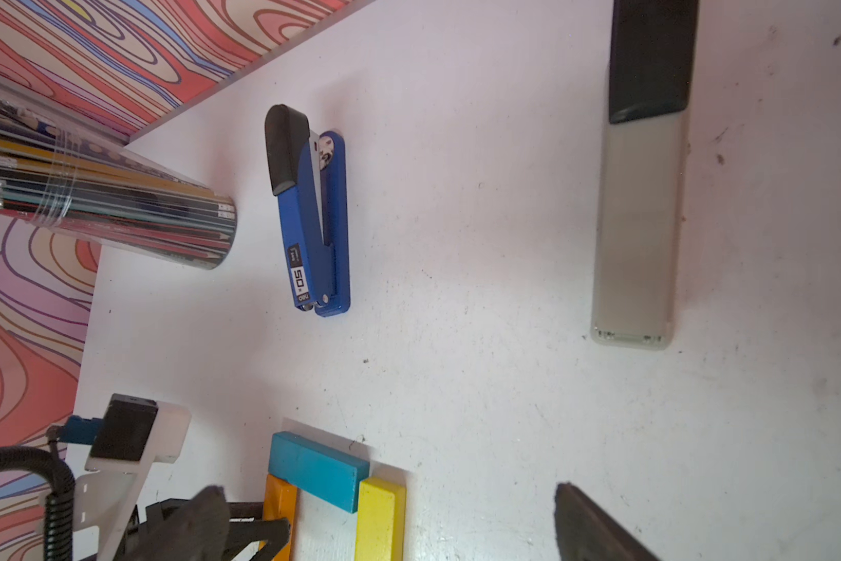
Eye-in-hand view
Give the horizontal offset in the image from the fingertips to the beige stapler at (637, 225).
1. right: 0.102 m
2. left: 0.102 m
1. right: 0.102 m
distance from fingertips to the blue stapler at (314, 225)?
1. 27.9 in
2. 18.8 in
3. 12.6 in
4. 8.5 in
4. 8.5 in
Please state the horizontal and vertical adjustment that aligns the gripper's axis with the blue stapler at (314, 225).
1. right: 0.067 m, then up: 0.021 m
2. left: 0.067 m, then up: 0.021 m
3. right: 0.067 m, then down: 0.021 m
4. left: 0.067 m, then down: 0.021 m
2. left: 0.067 m, then up: 0.021 m
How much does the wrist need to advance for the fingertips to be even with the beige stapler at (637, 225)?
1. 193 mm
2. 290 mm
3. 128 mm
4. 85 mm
4. 85 mm
